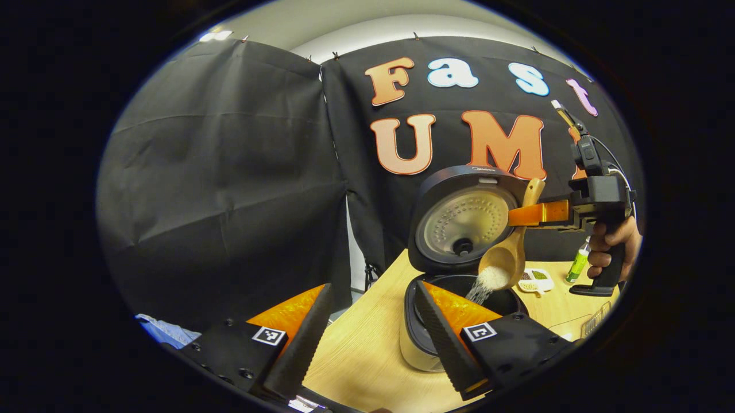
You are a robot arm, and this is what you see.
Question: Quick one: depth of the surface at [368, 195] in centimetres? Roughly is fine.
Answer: 104 cm

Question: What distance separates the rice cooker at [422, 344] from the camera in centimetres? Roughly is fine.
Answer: 19 cm

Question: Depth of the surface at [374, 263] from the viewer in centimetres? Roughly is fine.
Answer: 117 cm

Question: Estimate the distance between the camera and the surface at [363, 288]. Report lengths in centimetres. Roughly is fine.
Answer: 129 cm

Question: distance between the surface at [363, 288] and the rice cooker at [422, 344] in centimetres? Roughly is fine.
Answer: 120 cm

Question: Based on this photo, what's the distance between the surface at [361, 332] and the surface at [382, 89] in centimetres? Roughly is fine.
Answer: 112 cm

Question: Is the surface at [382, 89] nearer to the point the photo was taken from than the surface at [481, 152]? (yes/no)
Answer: no

